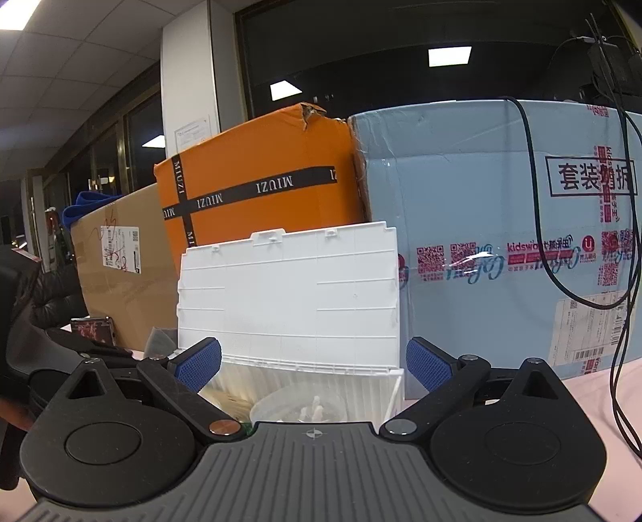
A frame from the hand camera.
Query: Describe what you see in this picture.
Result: A black gripper with blue pads reaches toward an open white plastic container, with brown, orange and light blue cardboard boxes behind it in an indoor room with dark windows.
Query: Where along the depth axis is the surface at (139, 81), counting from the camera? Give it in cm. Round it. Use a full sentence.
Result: The surface at (139, 81) has a depth from the camera of 225 cm.
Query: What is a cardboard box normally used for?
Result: It is used for packing, storing or shipping things.
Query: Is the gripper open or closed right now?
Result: It is open.
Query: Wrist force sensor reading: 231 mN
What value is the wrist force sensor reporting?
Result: The wrist force sensor reports 231 mN.
